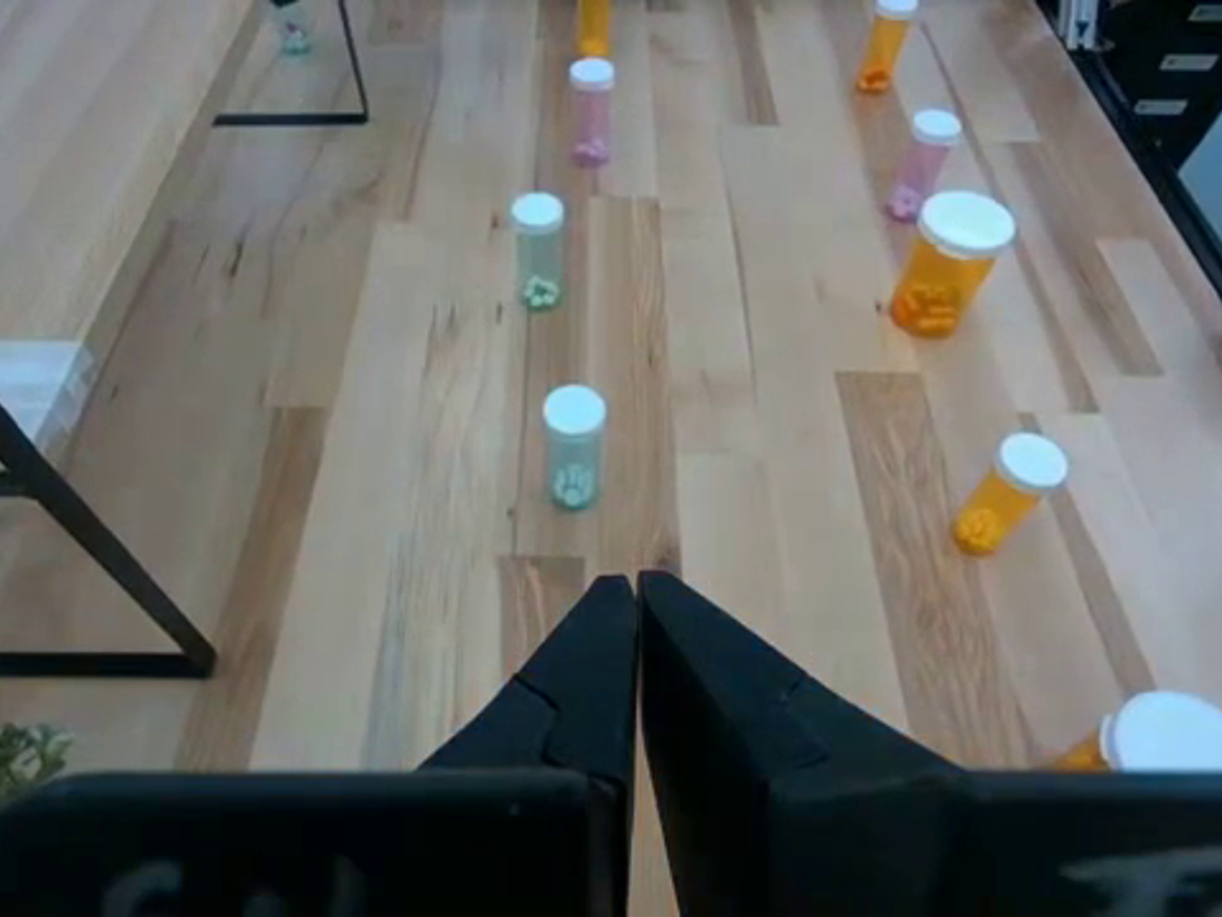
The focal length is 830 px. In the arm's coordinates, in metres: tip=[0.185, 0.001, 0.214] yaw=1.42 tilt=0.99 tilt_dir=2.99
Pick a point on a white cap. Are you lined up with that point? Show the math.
White cap: at (1167, 734)
Where the gripper would land if lowered vertically: (582, 906)
Gap right in the image ≈ 0.188 m
Gap up in the image ≈ 0.039 m
Image right, in the arm's axes = (cos(yaw), sin(yaw)) = (cos(1.42), sin(1.42)) = (0.150, 0.989)
Image up, in the arm's axes = (-sin(yaw), cos(yaw)) = (-0.989, 0.150)
Move = gap right · image right + gap up · image up = 0.188 · (0.150, 0.989) + 0.039 · (-0.989, 0.150) = (-0.010, 0.192) m
Goal = tip + move = (0.185, 0.001) + (-0.010, 0.192) = (0.175, 0.193) m
Distance to move = √((-0.010)² + 0.192²) = 0.192 m
Lined up (within 0.02 m)? 0.192 ≥ 0.02, so no
